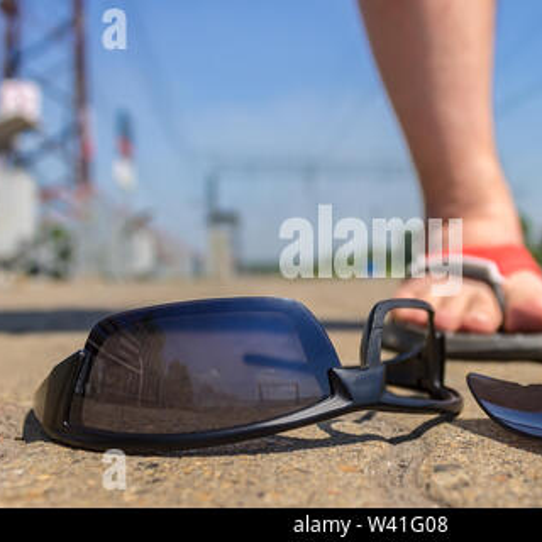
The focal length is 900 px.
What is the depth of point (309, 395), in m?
0.275
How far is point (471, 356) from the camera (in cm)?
44.3
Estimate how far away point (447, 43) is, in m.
0.486
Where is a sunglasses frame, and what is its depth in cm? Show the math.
Position in the image: (331, 407)
Endpoints: (43, 424), (442, 373)
Apparent size = √((442 − 43)² + (424 − 373)²) = 402 px
True size ≈ 12.6 cm
Distance = focal length × true size ÷ apparent size = 900 × 12.6 ÷ 402 = 28.2 cm
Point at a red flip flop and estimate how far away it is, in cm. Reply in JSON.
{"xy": [500, 339], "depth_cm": 43.8}
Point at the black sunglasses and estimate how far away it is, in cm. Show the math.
Position in the image: (227, 376)
Endpoints: (38, 390), (444, 356)
Apparent size = √((444 − 38)² + (390 − 356)²) = 407 px
True size ≈ 12.7 cm
Distance = focal length × true size ÷ apparent size = 900 × 12.7 ÷ 407 = 28.1 cm
